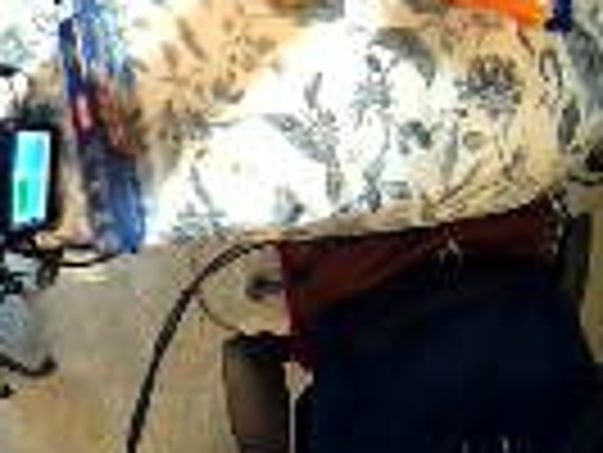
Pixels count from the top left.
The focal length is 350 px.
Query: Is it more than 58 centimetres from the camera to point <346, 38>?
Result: no
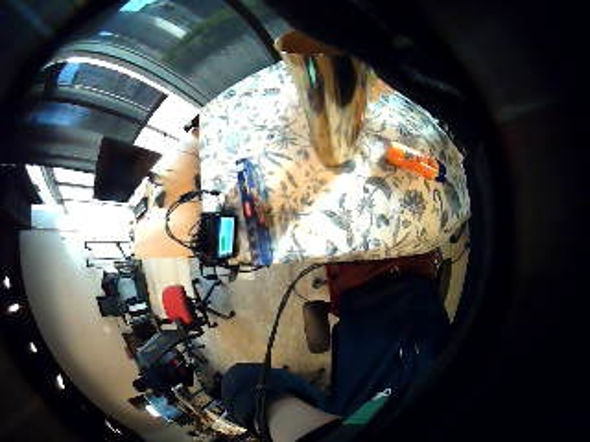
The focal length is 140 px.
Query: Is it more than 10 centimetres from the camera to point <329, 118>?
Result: yes
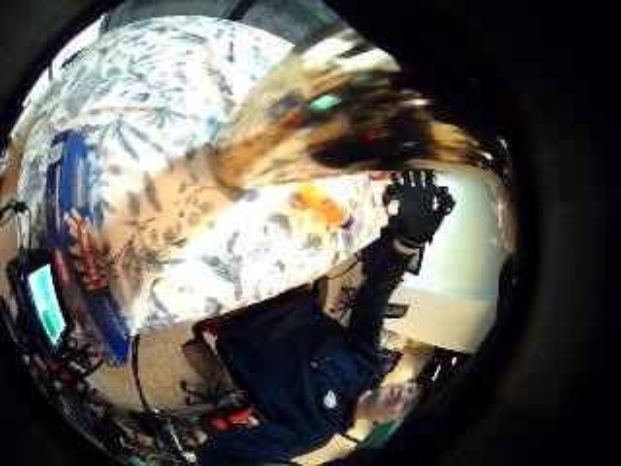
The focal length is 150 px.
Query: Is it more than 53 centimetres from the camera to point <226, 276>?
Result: no
